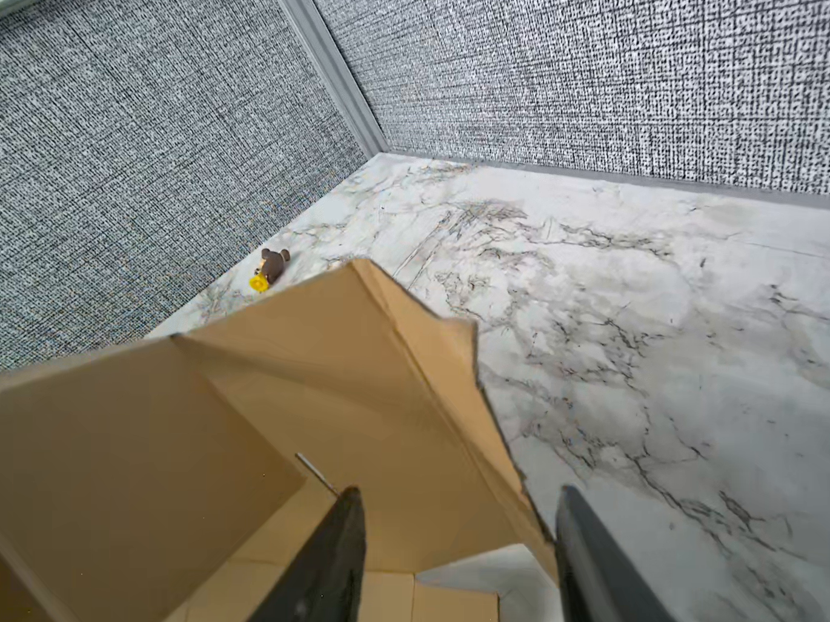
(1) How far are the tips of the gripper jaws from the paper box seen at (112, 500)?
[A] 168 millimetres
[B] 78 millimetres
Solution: [B] 78 millimetres
